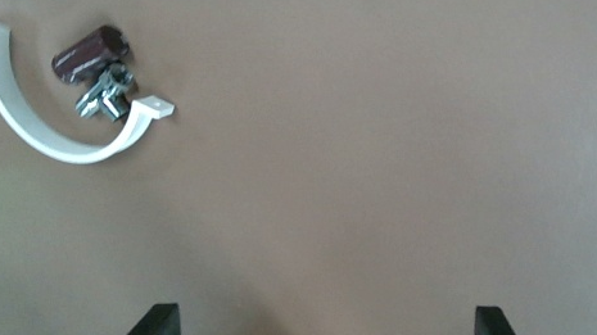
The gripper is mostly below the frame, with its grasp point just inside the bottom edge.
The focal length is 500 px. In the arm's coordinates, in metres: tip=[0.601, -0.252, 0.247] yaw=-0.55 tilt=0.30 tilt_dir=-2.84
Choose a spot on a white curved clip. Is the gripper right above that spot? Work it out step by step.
White curved clip: at (13, 107)
Spot straight below the gripper: (406, 127)
Offset right in the picture ≈ -0.366 m
Offset up in the picture ≈ 0.010 m
Picture right, in the arm's axes = (cos(yaw), sin(yaw)) = (cos(-0.55), sin(-0.55)) = (0.853, -0.523)
Picture up, in the arm's axes = (-sin(yaw), cos(yaw)) = (0.523, 0.853)
Move = offset right · picture right + offset up · picture up = -0.366 · (0.853, -0.523) + 0.010 · (0.523, 0.853) = (-0.307, 0.200) m
New position = tip + move = (0.601, -0.252) + (-0.307, 0.200) = (0.294, -0.052) m
Length of the move = √((-0.307)² + 0.200²) = 0.366 m
Lined up (within 0.02 m)? 0.366 ≥ 0.02, so no
